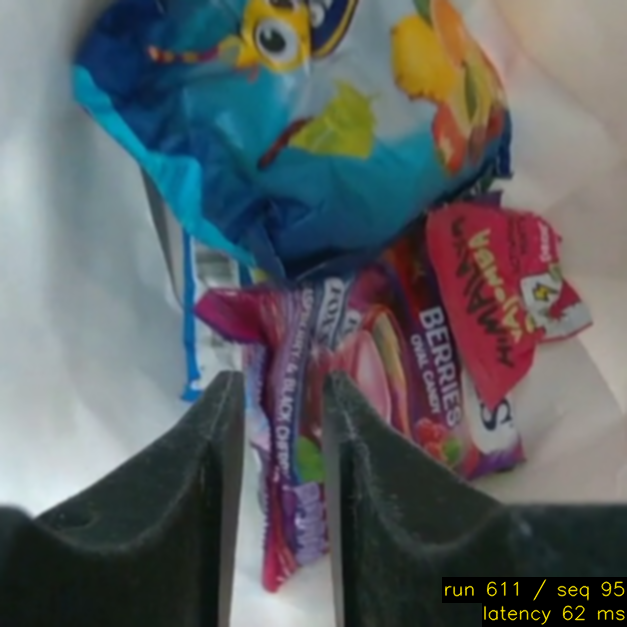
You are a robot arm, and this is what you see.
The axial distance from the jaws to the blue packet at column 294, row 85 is 170 mm.
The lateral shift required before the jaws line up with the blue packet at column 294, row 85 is 4 mm right.
